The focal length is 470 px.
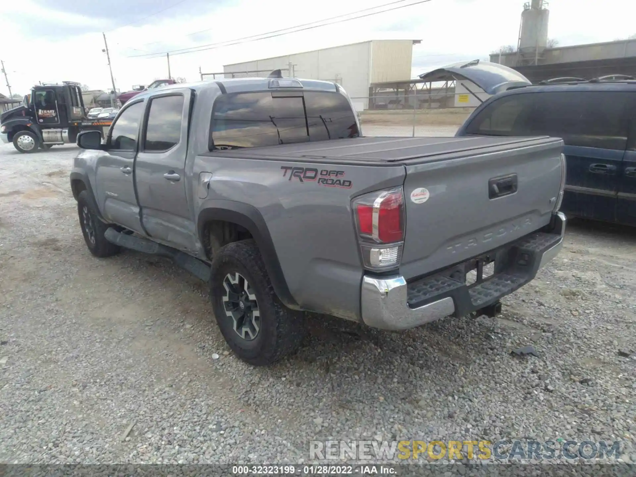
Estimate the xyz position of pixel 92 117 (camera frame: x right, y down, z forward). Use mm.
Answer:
(-11271, -6061, 23688)

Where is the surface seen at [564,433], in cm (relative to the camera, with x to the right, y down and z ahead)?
(136, 107, 261)

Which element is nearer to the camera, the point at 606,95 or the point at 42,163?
the point at 606,95

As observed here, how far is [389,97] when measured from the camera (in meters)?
17.7

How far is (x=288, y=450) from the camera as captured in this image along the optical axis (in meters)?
2.58

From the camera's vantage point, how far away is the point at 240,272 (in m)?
3.15

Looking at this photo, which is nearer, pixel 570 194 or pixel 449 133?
pixel 570 194

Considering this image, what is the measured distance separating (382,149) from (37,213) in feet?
25.0

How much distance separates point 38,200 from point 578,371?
32.8 feet

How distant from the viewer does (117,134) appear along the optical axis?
16.0ft

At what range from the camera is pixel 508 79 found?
6.65 metres

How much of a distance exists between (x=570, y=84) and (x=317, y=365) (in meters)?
4.87

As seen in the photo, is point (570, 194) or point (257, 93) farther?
point (570, 194)

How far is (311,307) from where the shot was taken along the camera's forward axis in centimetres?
283

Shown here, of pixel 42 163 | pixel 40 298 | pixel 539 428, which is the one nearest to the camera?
pixel 539 428

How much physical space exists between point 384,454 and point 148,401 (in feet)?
5.00

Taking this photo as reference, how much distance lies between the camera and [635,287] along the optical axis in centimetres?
436

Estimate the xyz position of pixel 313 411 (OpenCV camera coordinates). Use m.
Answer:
(-0.03, 1.06, 2.89)

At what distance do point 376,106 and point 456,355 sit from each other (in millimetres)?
32524

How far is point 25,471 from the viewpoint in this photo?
8.16 feet

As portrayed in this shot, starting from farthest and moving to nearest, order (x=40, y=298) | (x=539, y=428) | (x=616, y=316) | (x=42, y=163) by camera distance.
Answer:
(x=42, y=163) → (x=40, y=298) → (x=616, y=316) → (x=539, y=428)

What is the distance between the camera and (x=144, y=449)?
263 cm

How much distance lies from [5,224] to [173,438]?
22.2ft
